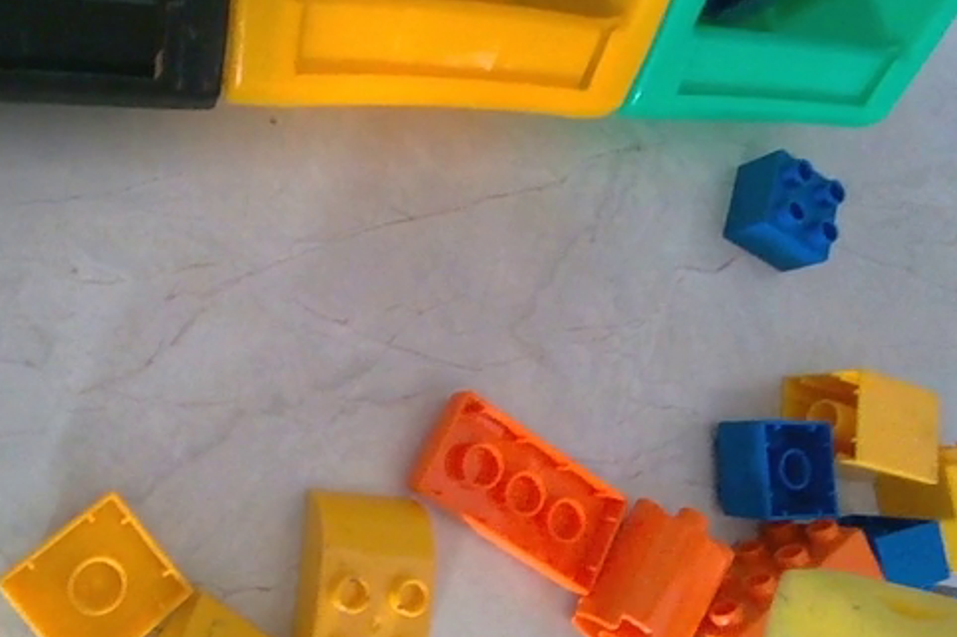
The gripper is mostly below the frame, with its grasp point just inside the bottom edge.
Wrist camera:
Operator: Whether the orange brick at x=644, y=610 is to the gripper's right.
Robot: yep
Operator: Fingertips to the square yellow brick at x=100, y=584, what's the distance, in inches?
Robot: about 4.4 inches
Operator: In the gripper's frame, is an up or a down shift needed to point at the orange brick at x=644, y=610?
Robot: down
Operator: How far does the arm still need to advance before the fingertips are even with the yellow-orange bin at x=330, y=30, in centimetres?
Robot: about 13.3 centimetres
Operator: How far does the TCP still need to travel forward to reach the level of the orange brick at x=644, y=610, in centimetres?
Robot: about 8.9 centimetres
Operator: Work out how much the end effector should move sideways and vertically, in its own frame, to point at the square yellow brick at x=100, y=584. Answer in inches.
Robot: left: 2.5 inches / down: 2.4 inches
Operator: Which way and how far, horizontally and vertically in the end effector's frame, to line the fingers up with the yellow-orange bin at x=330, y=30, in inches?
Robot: left: 0.4 inches / up: 2.1 inches
